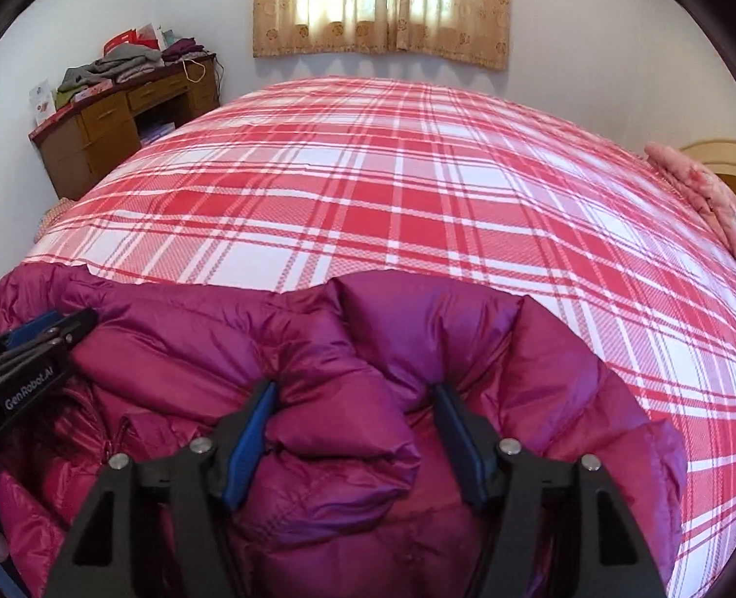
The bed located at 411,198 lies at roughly 21.9 centimeters from the camera.
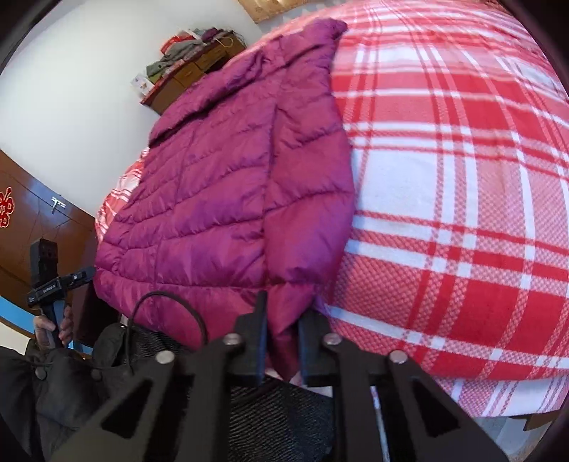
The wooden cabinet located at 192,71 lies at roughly 133.5 centimeters from the camera.
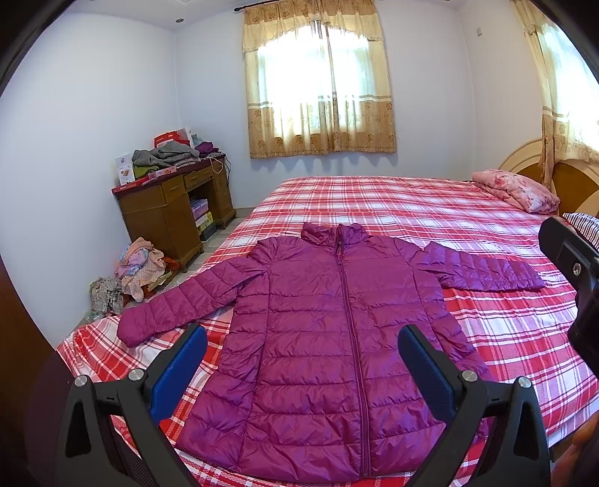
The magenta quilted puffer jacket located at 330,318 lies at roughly 38.7 centimeters from the camera.
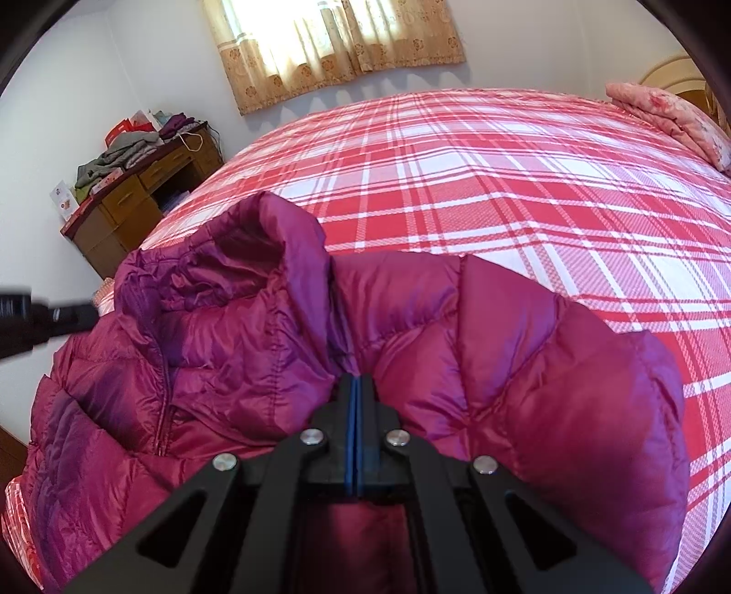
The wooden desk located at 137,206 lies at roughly 105.9 centimeters from the camera.
